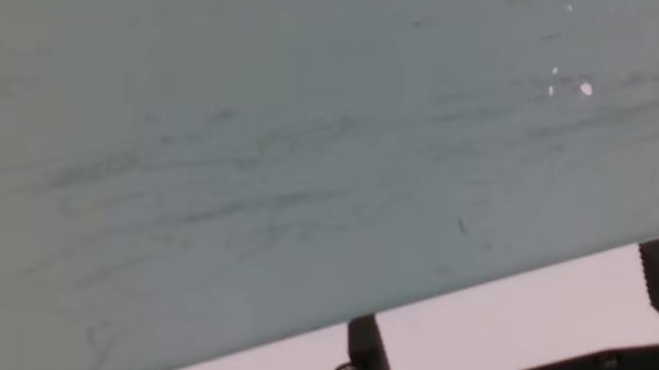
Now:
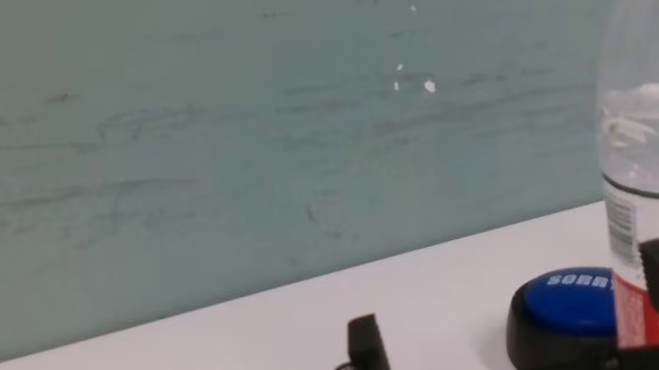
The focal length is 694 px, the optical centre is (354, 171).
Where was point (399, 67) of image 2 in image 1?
[554, 71]
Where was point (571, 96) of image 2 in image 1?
out of view
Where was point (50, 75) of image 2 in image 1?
[212, 93]
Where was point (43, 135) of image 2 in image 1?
[205, 151]
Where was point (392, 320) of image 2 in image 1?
[562, 338]
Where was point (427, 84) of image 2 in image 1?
[583, 86]
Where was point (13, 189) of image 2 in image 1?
[177, 204]
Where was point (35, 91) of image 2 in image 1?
[198, 108]
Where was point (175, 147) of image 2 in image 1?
[328, 160]
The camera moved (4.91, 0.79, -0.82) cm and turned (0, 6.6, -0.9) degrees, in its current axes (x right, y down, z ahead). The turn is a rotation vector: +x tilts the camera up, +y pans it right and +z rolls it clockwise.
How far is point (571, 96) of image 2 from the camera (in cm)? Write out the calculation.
In image 1: out of view, so can't triangulate
Estimated depth ~ 55.9 cm
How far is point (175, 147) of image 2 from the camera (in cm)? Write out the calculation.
In image 1: (328, 160)
Lens distortion: small
With the camera's turn undone = (328, 160) rotated by (0, -6.6, 0.9) degrees = (247, 159)
Disparity in x = 247 - 175 = 72 px
Pixels from centre = 247 - 354 = -107 px
Depth = (focal length * move right - pixels from centre * move ahead) / disparity = (694 * 4.91 - (-107) * (-0.82)) / 72 = (3407.54 - 87.74) / 72 = 3319.8 / 72 = 46.1 cm
